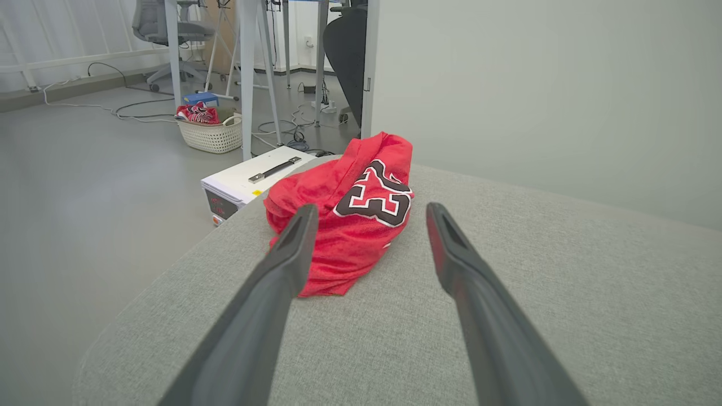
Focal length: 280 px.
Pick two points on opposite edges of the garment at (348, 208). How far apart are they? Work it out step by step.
True size ≈ 12.9 cm
Opposite edges: (323, 163), (378, 261)
Size in pixels = √((378 − 323)² + (261 − 163)²) = 112 px
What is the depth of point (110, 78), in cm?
223.6
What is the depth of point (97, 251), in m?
0.834
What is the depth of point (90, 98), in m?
2.087
